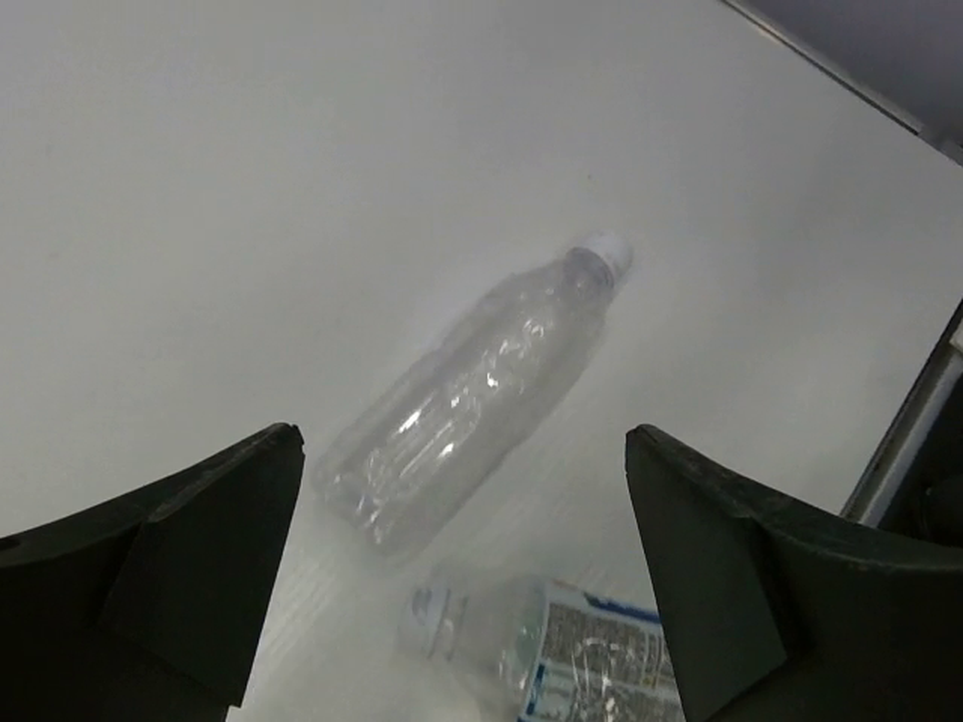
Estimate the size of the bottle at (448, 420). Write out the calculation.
Real size ~ 21.3 cm
Endpoints: (352, 523), (618, 238)
Apparent size = sqrt((618 - 352)**2 + (523 - 238)**2) = 390 px
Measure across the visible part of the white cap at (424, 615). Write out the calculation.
Real size ~ 1.7 cm
Endpoints: (405, 609), (440, 620)
Apparent size = sqrt((440 - 405)**2 + (620 - 609)**2) = 37 px
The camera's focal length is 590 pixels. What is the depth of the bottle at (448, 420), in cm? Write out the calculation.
Depth = focal length * real size / apparent size = 590 * 21.3 / 390 = 32.2 cm
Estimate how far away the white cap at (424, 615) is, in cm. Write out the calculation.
Depth = focal length * real size / apparent size = 590 * 1.7 / 37 = 27.1 cm
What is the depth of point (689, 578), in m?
0.106
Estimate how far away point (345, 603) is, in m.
0.300
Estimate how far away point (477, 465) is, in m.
0.321
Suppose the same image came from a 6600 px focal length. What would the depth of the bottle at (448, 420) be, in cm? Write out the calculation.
Depth = focal length * real size / apparent size = 6600 * 21.3 / 390 = 360.5 cm
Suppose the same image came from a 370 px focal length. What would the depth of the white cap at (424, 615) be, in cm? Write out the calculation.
Depth = focal length * real size / apparent size = 370 * 1.7 / 37 = 17.0 cm
